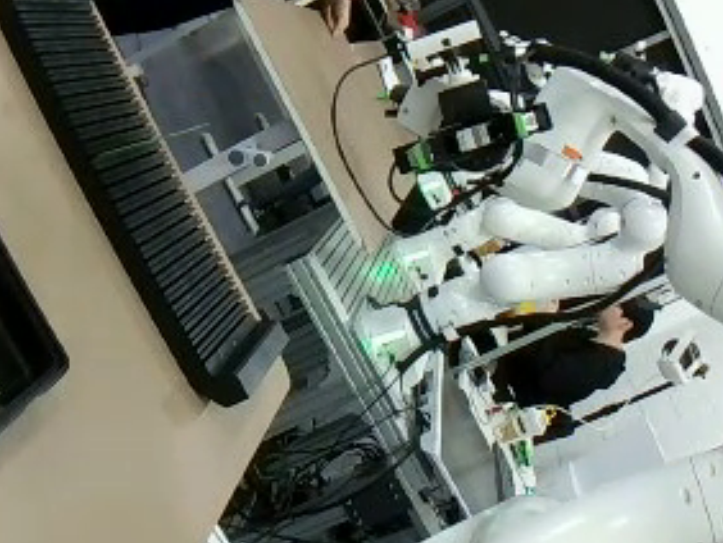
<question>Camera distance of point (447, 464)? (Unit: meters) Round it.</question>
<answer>2.22 meters.</answer>
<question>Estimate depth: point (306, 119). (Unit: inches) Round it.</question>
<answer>76 inches.</answer>
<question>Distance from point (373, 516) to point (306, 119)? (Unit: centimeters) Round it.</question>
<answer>111 centimeters.</answer>
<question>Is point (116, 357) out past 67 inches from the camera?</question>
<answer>No.</answer>
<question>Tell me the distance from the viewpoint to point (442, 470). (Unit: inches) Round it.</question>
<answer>83 inches.</answer>
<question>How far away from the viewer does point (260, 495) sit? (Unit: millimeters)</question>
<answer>2450 millimeters.</answer>
